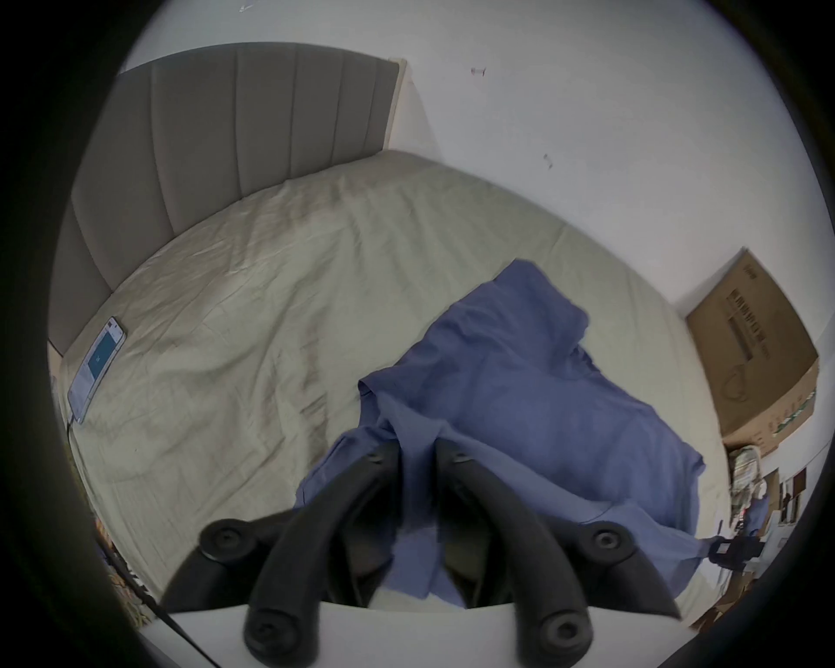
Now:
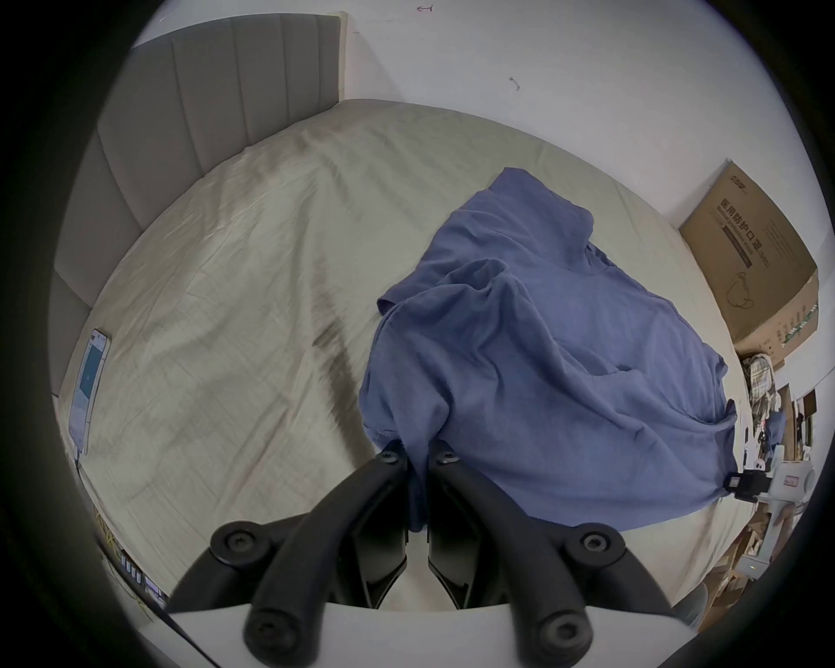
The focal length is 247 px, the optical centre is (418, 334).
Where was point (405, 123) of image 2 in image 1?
[435, 191]
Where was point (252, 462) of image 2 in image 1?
[232, 488]
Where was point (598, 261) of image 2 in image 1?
[582, 365]
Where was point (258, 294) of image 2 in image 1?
[265, 348]
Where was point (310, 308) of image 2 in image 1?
[305, 375]
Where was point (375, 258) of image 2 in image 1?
[371, 340]
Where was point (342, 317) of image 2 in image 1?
[330, 391]
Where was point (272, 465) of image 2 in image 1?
[249, 496]
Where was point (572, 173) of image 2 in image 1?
[584, 262]
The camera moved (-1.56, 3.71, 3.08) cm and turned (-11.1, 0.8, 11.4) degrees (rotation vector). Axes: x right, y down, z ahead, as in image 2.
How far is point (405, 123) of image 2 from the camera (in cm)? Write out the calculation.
Same point in image 1: (435, 191)
Lens distortion: too large to triangulate
Depth by eye ≈ 43.7 cm
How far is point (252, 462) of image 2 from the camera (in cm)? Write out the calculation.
Same point in image 1: (232, 488)
Lens distortion: too large to triangulate
Depth by eye ≈ 12.4 cm
